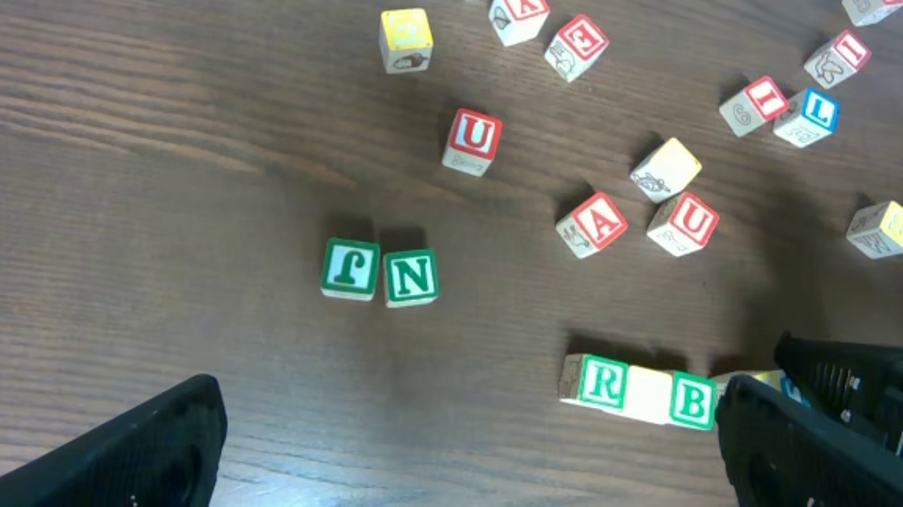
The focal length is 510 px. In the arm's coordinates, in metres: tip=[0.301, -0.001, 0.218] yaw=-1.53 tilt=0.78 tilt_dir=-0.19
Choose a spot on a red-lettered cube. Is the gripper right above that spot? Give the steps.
Red-lettered cube: at (594, 223)
Going straight down, the gripper lands at: (381, 387)
Error right in the picture ≈ 0.128 m
Error up in the picture ≈ 0.103 m
Picture right, in the arm's axes = (cos(yaw), sin(yaw)) = (cos(-1.53), sin(-1.53)) = (0.041, -0.999)
Picture up, in the arm's axes = (-sin(yaw), cos(yaw)) = (0.999, 0.041)
Move = error right · picture right + error up · picture up = 0.128 · (0.041, -0.999) + 0.103 · (0.999, 0.041) = (0.108, -0.124) m
Goal = tip + move = (0.301, -0.001) + (0.108, -0.124) = (0.409, -0.125) m
Length of the move = √(0.108² + (-0.124)²) = 0.164 m
Lined up (within 0.02 m)? 0.164 ≥ 0.02, so no
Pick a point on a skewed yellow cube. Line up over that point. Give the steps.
Skewed yellow cube: at (405, 33)
Going straight down, the gripper lands at: (381, 387)
Error right in the picture ≈ 0.000 m
Error up in the picture ≈ 0.224 m
Picture right, in the arm's axes = (cos(yaw), sin(yaw)) = (cos(-1.53), sin(-1.53)) = (0.041, -0.999)
Picture up, in the arm's axes = (-sin(yaw), cos(yaw)) = (0.999, 0.041)
Move = error right · picture right + error up · picture up = 0.000 · (0.041, -0.999) + 0.224 · (0.999, 0.041) = (0.224, 0.009) m
Goal = tip + move = (0.301, -0.001) + (0.224, 0.009) = (0.525, 0.008) m
Length of the move = √(0.224² + 0.009²) = 0.224 m
Already lined up (within 0.02 m)? 0.224 ≥ 0.02, so no
